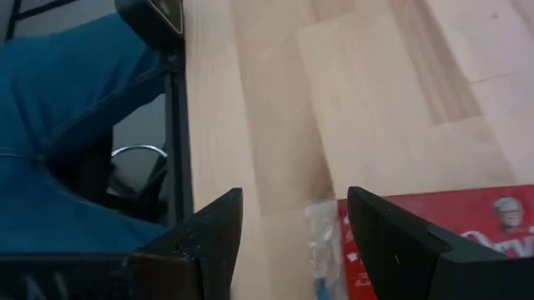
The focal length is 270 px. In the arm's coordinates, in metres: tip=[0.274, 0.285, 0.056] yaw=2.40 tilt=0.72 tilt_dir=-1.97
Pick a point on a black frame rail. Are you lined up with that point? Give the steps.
Black frame rail: pixel (174, 125)
Spot straight below the gripper: (313, 210)
Error right in the image ≈ -0.098 m
Error up in the image ≈ 0.064 m
Image right, in the arm's axes = (cos(yaw), sin(yaw)) = (cos(2.40), sin(2.40)) = (-0.737, 0.675)
Image up, in the arm's axes = (-sin(yaw), cos(yaw)) = (-0.675, -0.737)
Move = error right · image right + error up · image up = -0.098 · (-0.737, 0.675) + 0.064 · (-0.675, -0.737) = (0.029, -0.113) m
New position = tip + move = (0.274, 0.285) + (0.029, -0.113) = (0.303, 0.172) m
Distance to move = √(0.029² + (-0.113)²) = 0.117 m
Lined up (within 0.02 m)? 0.117 ≥ 0.02, so no
